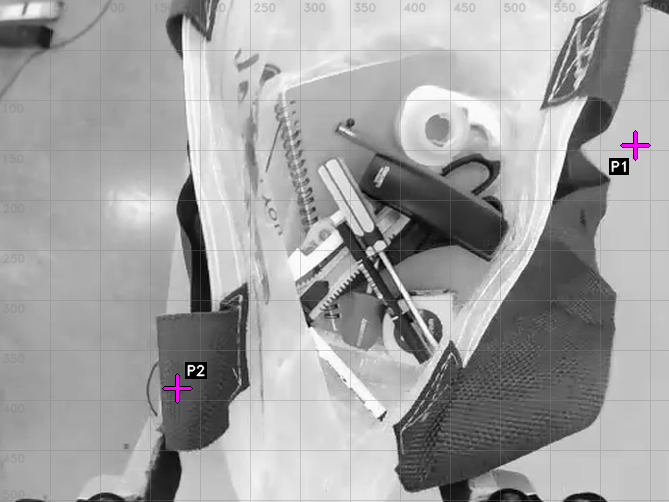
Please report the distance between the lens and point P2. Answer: 10.7cm
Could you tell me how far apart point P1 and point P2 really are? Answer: 43.5cm
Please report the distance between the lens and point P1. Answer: 38.2cm
